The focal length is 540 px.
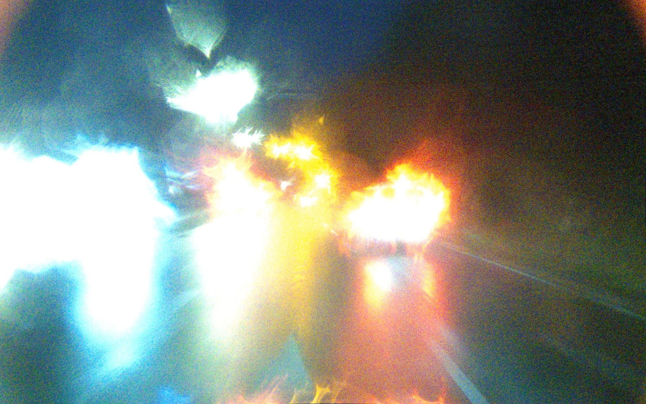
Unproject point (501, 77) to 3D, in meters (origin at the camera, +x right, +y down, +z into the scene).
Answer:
(8.42, -5.63, 26.49)

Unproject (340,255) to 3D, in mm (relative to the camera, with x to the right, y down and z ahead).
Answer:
(324, 1433, 14341)

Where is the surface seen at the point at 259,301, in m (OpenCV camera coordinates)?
(-1.00, 1.43, 7.92)

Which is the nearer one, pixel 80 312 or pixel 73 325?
pixel 73 325

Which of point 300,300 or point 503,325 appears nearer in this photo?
point 503,325

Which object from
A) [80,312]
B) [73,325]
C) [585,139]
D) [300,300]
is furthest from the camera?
[585,139]

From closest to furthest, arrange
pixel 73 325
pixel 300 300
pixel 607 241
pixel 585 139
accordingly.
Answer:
pixel 73 325
pixel 300 300
pixel 607 241
pixel 585 139

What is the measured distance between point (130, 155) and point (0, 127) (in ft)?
142

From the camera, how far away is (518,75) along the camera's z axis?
24363mm

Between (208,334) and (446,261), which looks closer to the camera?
(208,334)

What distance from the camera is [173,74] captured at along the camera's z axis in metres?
21.1

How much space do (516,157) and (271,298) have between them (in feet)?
58.1

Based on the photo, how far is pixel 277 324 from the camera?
6.81 m

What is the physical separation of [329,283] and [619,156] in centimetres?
1111

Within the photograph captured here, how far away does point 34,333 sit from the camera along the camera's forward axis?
6128 millimetres

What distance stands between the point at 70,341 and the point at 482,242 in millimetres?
13272

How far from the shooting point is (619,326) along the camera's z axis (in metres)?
6.88

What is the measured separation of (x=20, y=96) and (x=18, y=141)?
4.43m

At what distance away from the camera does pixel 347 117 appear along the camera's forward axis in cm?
6266

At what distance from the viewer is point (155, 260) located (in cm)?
2130

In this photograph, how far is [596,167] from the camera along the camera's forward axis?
16527 mm

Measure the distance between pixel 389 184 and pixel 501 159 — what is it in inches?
470

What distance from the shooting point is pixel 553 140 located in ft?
71.7
